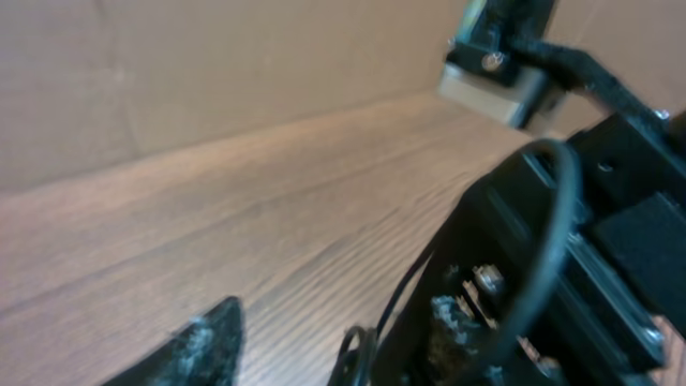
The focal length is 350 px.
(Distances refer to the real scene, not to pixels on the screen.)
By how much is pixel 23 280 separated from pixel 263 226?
216mm

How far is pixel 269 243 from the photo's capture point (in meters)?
0.381

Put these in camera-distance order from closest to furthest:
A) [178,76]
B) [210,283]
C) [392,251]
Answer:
[210,283] < [392,251] < [178,76]

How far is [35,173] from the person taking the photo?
39.0 centimetres

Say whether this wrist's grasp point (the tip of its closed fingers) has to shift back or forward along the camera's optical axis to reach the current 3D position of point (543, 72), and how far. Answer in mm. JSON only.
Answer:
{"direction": "forward", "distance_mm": 24}

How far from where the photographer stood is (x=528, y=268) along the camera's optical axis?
6.9 centimetres

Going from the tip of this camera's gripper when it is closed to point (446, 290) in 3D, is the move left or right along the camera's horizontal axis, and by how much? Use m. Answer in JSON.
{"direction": "right", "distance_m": 0.027}

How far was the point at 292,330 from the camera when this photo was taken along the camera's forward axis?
30.8cm

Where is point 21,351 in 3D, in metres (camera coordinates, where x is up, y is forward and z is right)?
(-0.119, 0.262, -0.244)

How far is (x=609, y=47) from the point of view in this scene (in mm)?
643

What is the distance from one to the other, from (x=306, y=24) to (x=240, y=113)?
164 mm

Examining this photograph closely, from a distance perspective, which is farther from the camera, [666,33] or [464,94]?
[666,33]

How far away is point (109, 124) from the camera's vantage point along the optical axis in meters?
0.414

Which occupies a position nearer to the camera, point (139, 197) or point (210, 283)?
point (210, 283)

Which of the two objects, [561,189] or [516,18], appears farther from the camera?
[516,18]

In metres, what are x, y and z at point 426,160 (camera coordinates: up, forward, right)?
(0.054, 0.567, 0.133)

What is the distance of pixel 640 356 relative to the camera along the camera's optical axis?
64 mm

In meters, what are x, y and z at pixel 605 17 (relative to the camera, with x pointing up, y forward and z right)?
(0.323, 0.633, 0.479)

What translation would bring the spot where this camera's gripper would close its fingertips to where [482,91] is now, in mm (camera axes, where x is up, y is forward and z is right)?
(72, 35, 53)

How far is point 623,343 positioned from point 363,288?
0.299 m

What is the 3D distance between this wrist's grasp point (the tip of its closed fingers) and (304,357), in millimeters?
224

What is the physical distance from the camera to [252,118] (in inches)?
21.44

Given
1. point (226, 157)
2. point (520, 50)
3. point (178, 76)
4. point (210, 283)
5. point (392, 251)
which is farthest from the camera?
point (226, 157)

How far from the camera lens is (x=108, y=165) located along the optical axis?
1.439 ft

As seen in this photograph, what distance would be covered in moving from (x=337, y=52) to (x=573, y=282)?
57.6cm

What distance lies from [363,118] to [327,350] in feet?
1.468

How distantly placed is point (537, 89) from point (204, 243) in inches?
13.34
